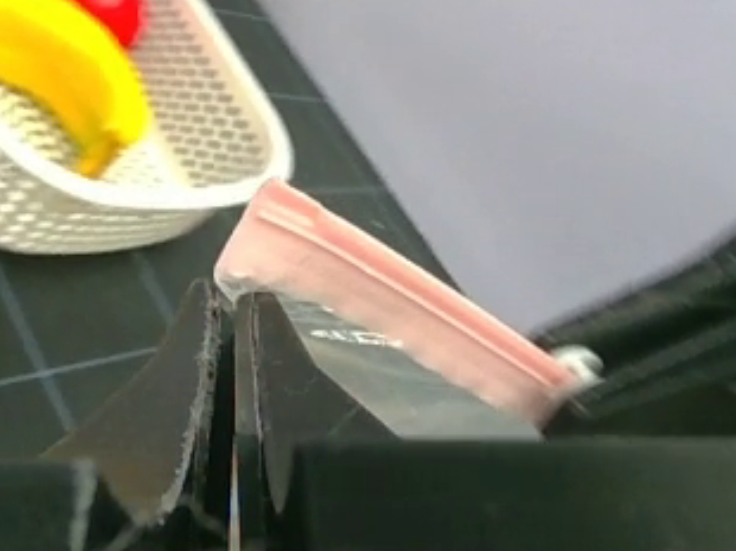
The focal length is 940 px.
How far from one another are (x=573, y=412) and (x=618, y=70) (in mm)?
667

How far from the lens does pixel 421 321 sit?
18.0cm

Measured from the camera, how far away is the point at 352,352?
0.176 meters

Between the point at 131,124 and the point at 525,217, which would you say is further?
the point at 525,217

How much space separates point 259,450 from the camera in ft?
0.284

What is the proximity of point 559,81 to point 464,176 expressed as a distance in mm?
123

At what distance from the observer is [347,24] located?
94.1cm

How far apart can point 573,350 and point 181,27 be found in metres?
0.504

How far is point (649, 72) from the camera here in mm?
792

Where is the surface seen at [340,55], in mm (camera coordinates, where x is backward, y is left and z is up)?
(-946, 29, 225)

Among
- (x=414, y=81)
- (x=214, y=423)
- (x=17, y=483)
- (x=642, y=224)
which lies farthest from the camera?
(x=414, y=81)

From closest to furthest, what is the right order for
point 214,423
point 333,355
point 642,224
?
1. point 214,423
2. point 333,355
3. point 642,224

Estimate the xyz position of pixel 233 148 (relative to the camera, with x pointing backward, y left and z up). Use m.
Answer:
(-0.616, 0.090, 0.085)

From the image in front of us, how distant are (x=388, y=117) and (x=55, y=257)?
1.546ft

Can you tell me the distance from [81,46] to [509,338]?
0.436 metres

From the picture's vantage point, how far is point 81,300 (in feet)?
1.692

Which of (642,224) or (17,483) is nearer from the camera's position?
(17,483)

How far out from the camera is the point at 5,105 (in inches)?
21.93

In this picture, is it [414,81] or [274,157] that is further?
[414,81]

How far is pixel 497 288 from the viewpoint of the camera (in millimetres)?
880

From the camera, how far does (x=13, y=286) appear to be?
1.593ft

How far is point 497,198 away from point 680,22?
21.4 centimetres

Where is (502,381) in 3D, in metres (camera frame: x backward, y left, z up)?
(-0.192, -0.026, -0.021)
